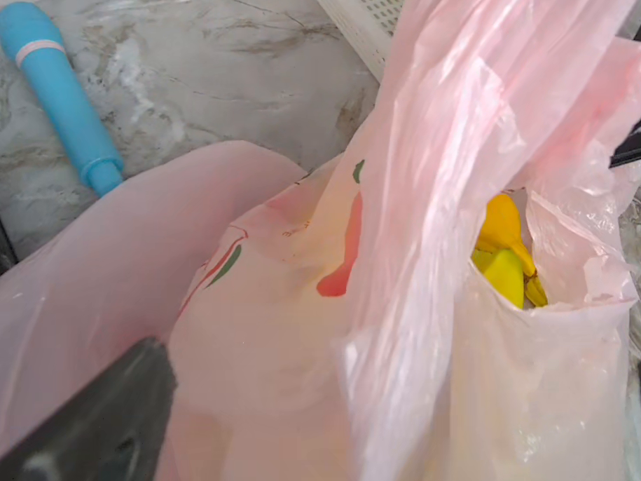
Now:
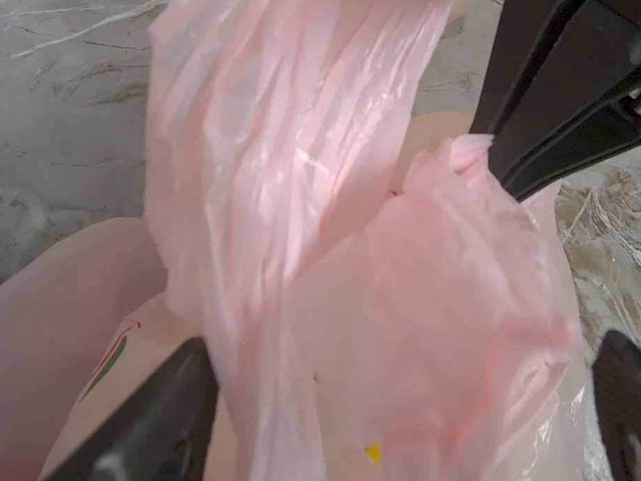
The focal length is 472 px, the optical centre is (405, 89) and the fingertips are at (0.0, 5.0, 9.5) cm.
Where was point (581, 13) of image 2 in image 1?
out of view
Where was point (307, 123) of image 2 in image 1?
[495, 29]
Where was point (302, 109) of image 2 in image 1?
[498, 16]
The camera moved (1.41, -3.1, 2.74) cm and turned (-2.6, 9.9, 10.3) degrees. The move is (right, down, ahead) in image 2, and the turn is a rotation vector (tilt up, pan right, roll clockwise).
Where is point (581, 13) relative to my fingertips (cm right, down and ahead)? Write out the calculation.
Same point in image 1: out of view, so can't triangulate
Depth ≈ 12.5 cm
Right of the camera = (x − centre x) × depth ÷ focal length = (581 − 405) × 12.5 ÷ 472 = 4.7 cm
Down from the camera = (y − centre y) × depth ÷ focal length = (13 − 89) × 12.5 ÷ 472 = -2.0 cm
From the fingertips = (right, down, depth) − fingertips = (4.7, -2.0, 12.5) − (0.0, 5.0, 9.5) = (4.7, -7.0, 3.0) cm
Between the fingers? no
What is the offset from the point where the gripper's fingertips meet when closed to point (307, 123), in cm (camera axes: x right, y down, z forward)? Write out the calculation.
Same point in image 1: (495, 29)
Lens distortion: small
Without the rotation = (495, 29) rotated by (2.6, -9.9, -10.3) degrees = (399, 1)
Disparity in y = 1 − 123 = -122 px
Pixels from centre = 1 − 89 = -88 px
Depth = (focal length × move down − pixels from centre × move ahead) ÷ disparity = (472 × (-3.1) − (-88) × 2.74) ÷ (-122) = (-1463.2 − (-241.12)) ÷ (-122) = -1222.08 ÷ (-122) = 10.0 cm
Right of the camera = (x − centre x) × depth ÷ focal length = (307 − 405) × 10.0 ÷ 472 = -2.1 cm
Down from the camera = (y − centre y) × depth ÷ focal length = (123 − 89) × 10.0 ÷ 472 = 0.7 cm
From the fingertips = (right, down, depth) − fingertips = (-2.1, 0.7, 10.0) − (0.0, 5.0, 9.5) = (-2.1, -4.3, 0.5) cm
Between the fingers? no
